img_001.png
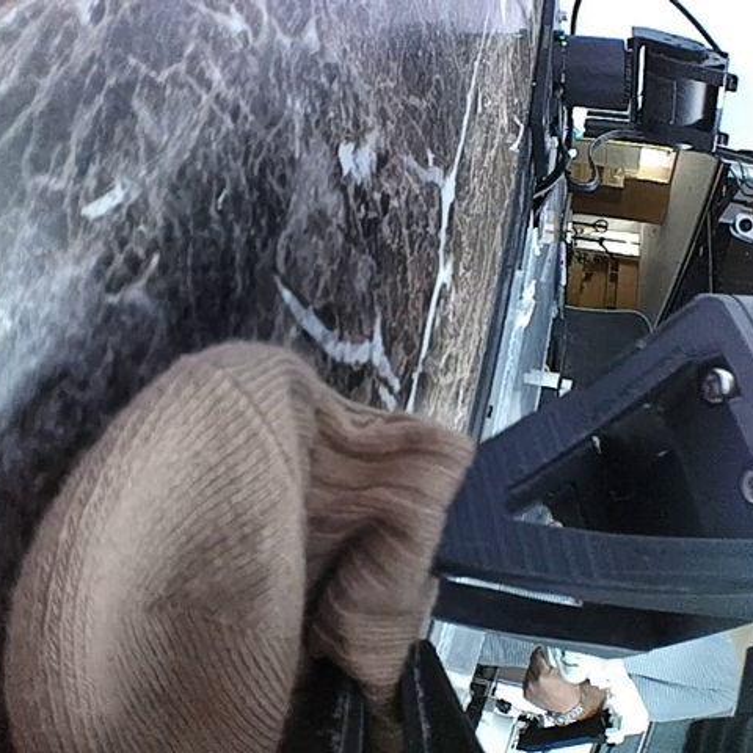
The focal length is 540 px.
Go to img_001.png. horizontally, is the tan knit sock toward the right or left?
left
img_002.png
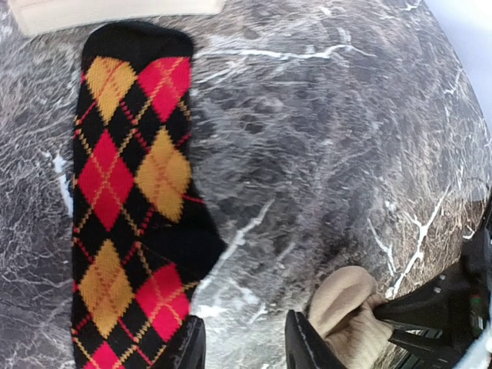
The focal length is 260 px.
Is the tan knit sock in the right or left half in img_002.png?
right
